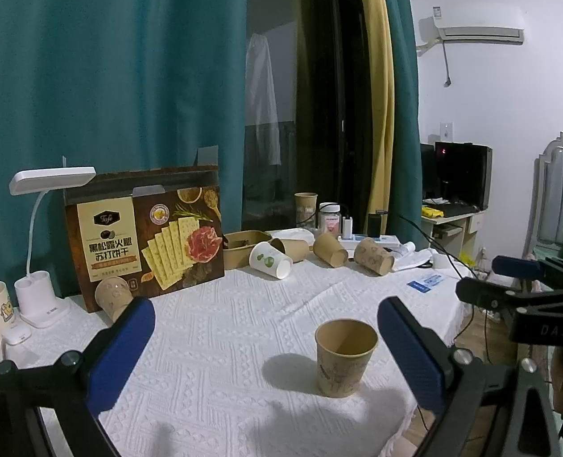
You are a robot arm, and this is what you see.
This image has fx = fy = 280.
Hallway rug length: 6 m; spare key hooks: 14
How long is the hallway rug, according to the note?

6 m long

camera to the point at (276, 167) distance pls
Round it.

163 cm

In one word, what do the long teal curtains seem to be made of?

Fabric

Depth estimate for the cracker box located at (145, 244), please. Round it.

49 cm

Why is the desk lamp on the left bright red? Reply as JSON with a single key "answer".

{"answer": "The desk lamp on the left is not red; it is white."}

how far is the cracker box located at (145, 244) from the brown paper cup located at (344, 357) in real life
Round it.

42 cm

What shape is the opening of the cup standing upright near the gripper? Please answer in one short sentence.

The opening is round.

